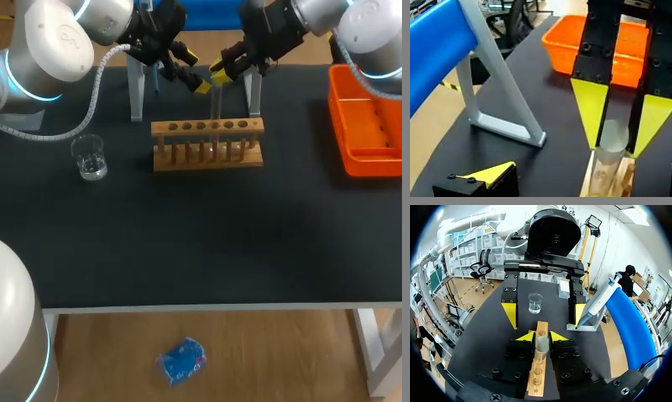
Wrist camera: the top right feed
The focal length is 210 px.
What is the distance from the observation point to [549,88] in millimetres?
474

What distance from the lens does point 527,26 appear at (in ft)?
4.250

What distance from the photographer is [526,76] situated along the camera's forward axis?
0.513 meters

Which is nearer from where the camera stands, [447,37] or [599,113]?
[599,113]

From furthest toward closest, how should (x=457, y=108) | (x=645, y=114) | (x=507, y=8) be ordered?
(x=507, y=8) → (x=457, y=108) → (x=645, y=114)

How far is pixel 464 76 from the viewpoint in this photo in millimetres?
329

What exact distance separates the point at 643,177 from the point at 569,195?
0.123 metres

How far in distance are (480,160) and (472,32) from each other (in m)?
0.231

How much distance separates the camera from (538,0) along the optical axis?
2771 millimetres

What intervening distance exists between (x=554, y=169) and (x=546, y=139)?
6.2 cm

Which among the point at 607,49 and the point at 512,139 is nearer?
the point at 607,49

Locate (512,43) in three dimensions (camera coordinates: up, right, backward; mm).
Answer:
(270, -148, -1047)

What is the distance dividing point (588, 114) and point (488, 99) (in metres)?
0.371

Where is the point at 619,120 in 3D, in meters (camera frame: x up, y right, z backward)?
(-0.043, 0.148, -0.387)

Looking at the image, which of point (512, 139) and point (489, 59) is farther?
point (512, 139)

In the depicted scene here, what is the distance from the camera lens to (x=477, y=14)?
0.765 feet

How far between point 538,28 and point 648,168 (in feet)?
1.776

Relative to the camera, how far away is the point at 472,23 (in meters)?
0.233

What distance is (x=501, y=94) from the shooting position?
0.482 metres

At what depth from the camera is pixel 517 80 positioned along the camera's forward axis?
0.507m

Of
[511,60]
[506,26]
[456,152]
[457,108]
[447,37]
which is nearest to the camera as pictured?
[447,37]

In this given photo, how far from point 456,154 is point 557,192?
0.678 ft

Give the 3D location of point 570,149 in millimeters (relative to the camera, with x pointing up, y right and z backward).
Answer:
(-89, 50, -363)
